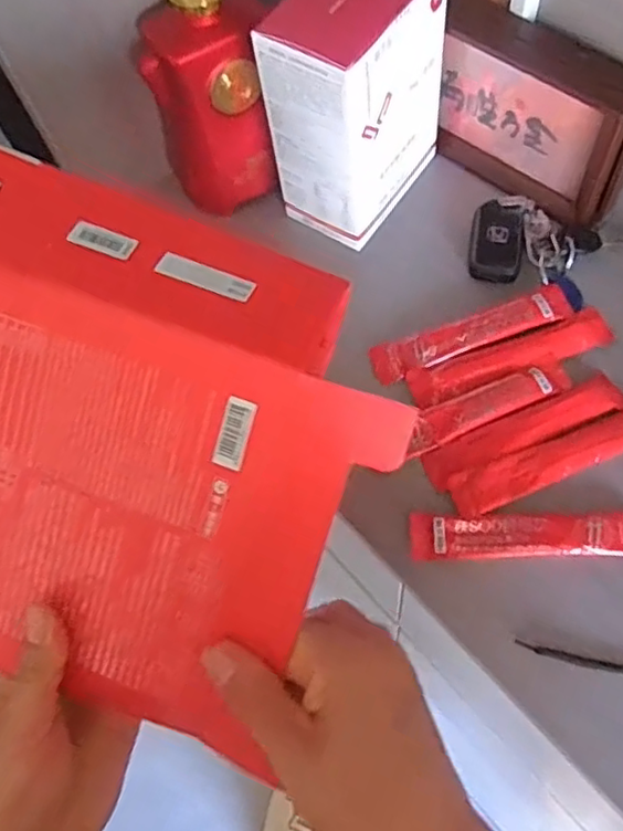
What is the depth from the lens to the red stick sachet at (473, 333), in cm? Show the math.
Edge pixels: (372, 370), (567, 298)
Physical size across the line of sight: about 14.9 cm
Size in pixels = sqrt((567 - 372)^2 + (370 - 298)^2) = 208 px
Focal length: about 690 px
Distance from the camera = focal length * physical size / size in pixels = 690 * 14.9 / 208 = 49.4 cm
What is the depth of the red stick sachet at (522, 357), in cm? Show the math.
Edge pixels: (412, 396), (607, 322)
Physical size across the line of sight: about 14.6 cm
Size in pixels = sqrt((607 - 412)^2 + (396 - 322)^2) = 209 px
Distance from the camera = focal length * physical size / size in pixels = 690 * 14.6 / 209 = 48.2 cm
